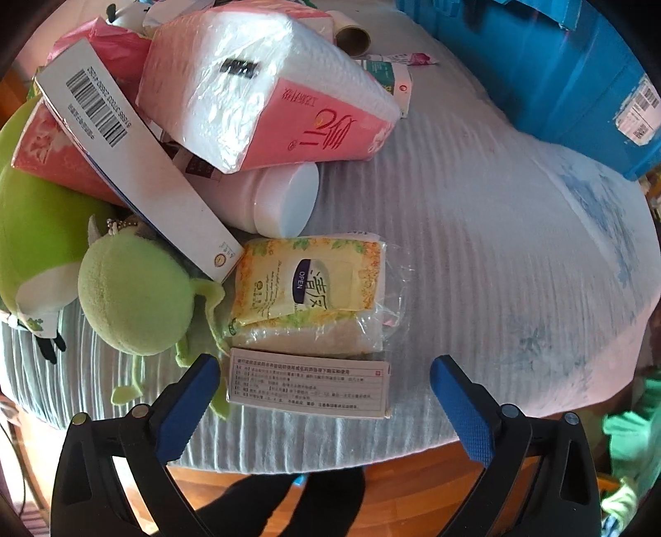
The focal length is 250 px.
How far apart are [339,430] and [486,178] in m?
0.21

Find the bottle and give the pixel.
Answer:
(273, 198)

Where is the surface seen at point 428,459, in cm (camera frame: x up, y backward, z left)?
(-65.7, -71.9, -38.2)

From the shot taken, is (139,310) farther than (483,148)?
No

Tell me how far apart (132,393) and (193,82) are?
0.631ft

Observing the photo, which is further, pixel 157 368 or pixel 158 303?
pixel 157 368

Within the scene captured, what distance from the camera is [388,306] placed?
14.3 centimetres

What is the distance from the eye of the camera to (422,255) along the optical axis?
0.501 ft

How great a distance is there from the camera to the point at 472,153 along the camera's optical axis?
0.17m

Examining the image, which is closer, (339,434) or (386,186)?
(339,434)

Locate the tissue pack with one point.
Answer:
[265,87]

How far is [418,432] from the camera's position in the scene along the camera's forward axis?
0.12m

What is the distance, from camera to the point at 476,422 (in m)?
0.07

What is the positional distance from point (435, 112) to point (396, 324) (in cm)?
20.2

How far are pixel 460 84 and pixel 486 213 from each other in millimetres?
187

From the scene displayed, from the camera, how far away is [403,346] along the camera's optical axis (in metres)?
0.14

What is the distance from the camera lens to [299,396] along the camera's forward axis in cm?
12.2

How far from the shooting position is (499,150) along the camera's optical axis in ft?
0.56

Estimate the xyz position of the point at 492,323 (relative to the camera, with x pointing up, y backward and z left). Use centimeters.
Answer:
(-2.6, -13.8, -10.8)
